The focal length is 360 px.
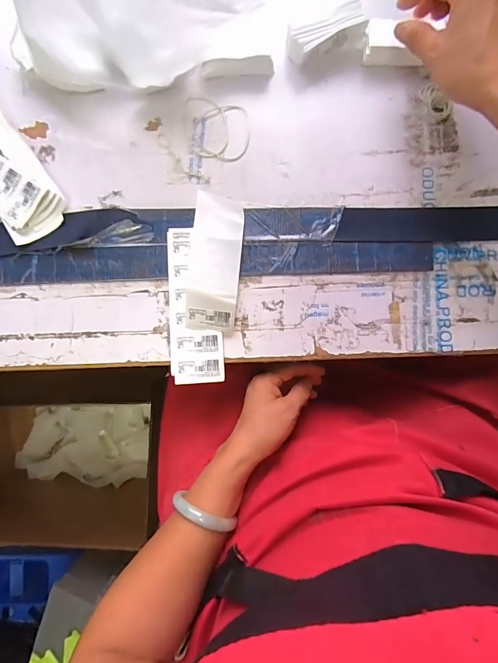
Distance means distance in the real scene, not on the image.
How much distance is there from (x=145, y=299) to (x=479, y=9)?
37.5 cm

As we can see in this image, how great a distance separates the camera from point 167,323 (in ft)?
1.245

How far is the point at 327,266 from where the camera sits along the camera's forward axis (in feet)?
1.251

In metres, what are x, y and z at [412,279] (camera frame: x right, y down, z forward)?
(0.175, -0.056, 0.380)

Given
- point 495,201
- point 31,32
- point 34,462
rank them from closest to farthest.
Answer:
1. point 31,32
2. point 495,201
3. point 34,462

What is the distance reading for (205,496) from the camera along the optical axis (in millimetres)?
353

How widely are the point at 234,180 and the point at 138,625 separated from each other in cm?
43.2

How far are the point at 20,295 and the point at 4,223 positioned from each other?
7.7 cm

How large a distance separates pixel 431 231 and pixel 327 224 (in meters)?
0.113

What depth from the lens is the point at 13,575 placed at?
94.2cm

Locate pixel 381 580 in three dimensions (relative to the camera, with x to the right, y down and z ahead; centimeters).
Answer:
(11.7, 21.9, 31.2)

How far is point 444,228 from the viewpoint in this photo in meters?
0.383

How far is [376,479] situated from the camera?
12.79 inches

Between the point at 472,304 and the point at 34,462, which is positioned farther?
the point at 34,462

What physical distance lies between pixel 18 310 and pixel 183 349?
0.184 m

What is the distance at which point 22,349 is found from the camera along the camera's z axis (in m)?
0.380

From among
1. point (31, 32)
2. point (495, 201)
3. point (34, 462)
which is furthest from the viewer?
point (34, 462)

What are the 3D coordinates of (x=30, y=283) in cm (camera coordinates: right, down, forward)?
(-23.5, -5.2, 38.2)

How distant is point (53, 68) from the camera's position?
1.154 ft

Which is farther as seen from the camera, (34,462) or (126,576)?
(34,462)

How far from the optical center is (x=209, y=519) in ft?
1.125

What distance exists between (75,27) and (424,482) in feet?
1.621
